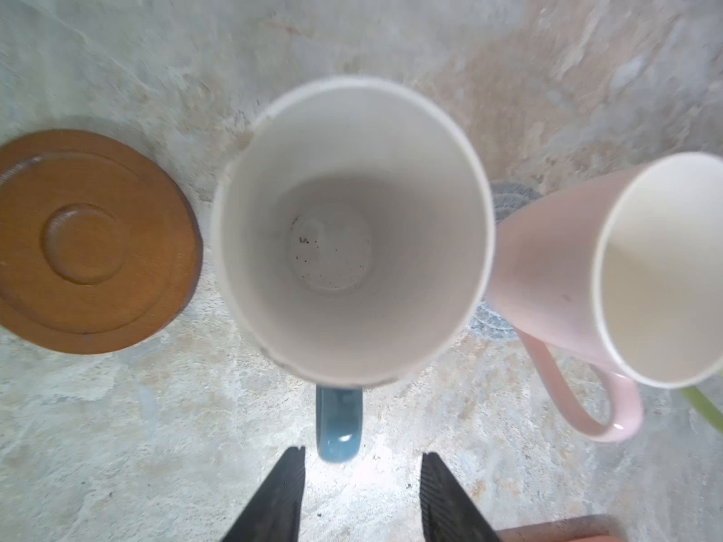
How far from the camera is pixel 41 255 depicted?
162 mm

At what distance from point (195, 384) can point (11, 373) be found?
9.4 centimetres

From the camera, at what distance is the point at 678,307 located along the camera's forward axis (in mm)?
128

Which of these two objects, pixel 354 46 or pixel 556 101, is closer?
pixel 354 46

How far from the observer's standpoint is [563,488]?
24.0cm

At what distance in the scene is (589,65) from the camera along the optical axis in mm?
225

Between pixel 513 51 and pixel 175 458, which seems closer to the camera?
pixel 175 458

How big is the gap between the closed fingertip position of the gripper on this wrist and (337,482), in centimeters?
14.2

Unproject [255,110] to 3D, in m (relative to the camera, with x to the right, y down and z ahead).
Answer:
(-0.062, -0.088, 0.183)

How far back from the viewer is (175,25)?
17.3cm

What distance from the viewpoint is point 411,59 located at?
0.653 ft

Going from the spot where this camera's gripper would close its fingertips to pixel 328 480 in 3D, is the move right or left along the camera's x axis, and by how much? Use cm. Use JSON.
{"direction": "left", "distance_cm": 2.4}

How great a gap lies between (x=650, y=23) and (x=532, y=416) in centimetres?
29.7

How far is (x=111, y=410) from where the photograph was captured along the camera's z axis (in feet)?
0.59

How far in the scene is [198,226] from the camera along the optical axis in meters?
0.18

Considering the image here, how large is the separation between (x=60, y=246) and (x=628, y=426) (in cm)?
28.5

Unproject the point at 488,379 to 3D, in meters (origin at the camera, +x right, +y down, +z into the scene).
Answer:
(0.096, 0.077, 0.225)

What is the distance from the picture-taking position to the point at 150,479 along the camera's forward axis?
0.605 feet

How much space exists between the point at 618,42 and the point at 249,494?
399 mm

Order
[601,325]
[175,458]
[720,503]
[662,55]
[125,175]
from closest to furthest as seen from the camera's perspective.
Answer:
[601,325] < [125,175] < [175,458] < [662,55] < [720,503]

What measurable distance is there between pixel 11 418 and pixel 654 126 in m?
0.47

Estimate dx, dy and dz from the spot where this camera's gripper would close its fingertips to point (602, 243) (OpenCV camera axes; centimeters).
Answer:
(8.0, -6.3, 0.8)

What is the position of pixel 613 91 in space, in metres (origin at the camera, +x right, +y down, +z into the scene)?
(0.191, -0.127, 0.230)

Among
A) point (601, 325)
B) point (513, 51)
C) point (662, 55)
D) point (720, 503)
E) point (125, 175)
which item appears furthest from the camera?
point (720, 503)

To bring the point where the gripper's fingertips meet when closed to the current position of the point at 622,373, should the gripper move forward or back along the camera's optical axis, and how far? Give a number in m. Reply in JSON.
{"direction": "forward", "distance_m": 0.020}

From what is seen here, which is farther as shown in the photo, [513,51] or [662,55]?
[662,55]

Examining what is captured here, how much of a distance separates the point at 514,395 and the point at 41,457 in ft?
1.01
